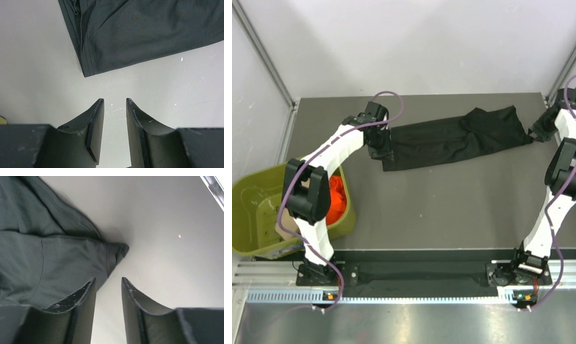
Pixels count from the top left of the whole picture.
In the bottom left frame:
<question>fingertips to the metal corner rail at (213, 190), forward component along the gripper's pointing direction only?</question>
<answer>0.056 m</answer>
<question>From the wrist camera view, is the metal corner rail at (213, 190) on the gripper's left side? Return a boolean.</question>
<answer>false</answer>
